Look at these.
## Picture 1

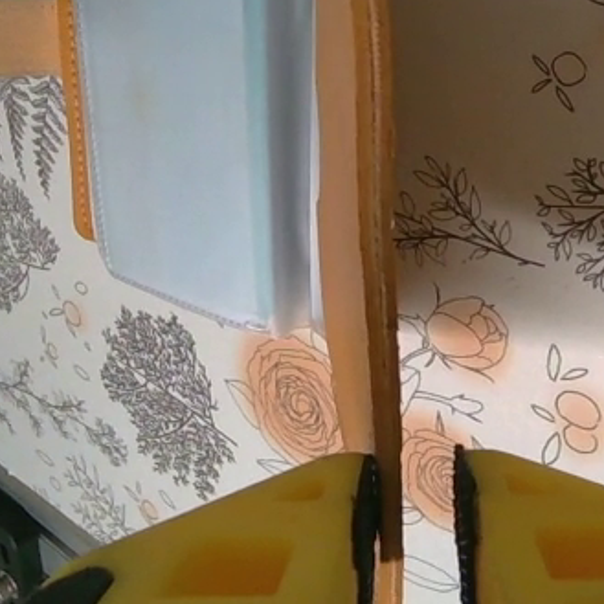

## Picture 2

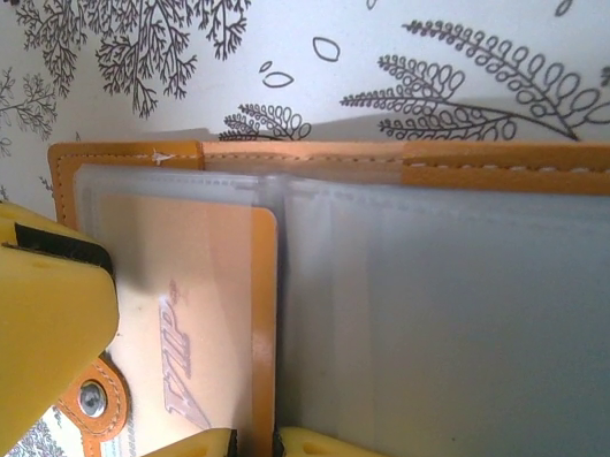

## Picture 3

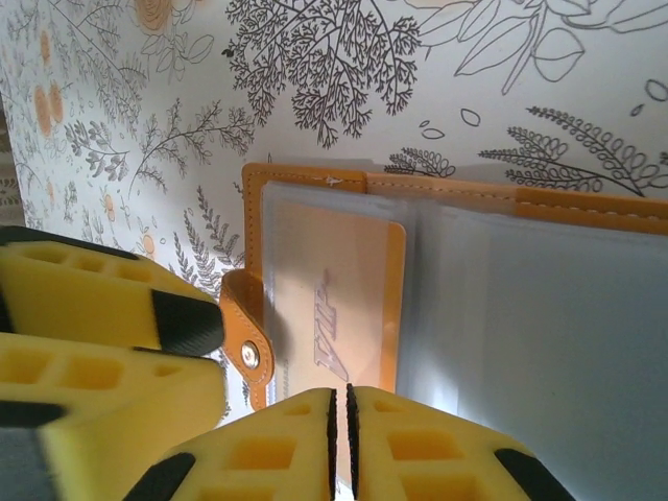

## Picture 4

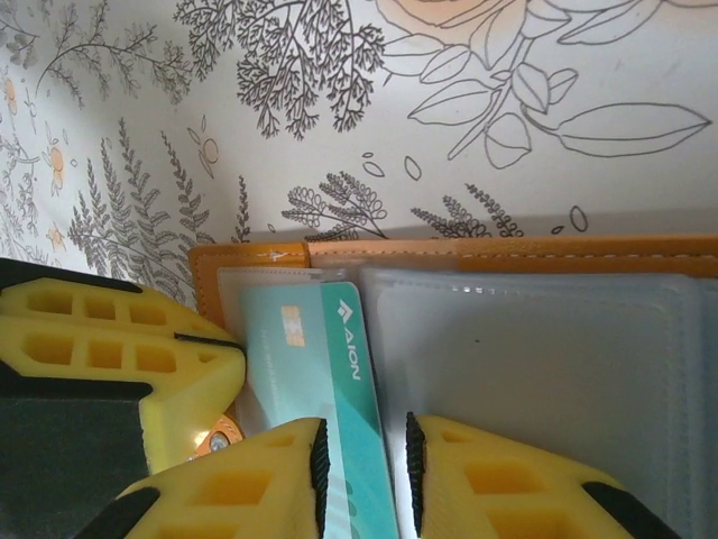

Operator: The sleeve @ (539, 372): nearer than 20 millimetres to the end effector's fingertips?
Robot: no
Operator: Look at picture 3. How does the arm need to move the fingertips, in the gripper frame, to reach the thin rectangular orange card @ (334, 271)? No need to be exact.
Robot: Measured from the fingertips in the gripper frame, the thin rectangular orange card @ (334, 271) lies 2 millimetres left, 14 millimetres up and 39 millimetres forward.
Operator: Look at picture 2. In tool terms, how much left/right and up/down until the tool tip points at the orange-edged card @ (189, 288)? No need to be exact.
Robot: For the TCP to aim directly at the orange-edged card @ (189, 288), the required in-plane correction is 14 millimetres left and 30 millimetres up.
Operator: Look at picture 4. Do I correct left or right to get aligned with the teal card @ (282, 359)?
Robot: The teal card @ (282, 359) lies to the gripper's left.
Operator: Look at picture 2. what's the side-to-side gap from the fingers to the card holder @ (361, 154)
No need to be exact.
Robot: Laterally, the card holder @ (361, 154) lies away from the gripper tips by 16 millimetres right.
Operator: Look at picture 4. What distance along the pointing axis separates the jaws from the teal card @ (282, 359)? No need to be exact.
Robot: Along the tool axis, the teal card @ (282, 359) sits beyond the tool tip by 31 millimetres.
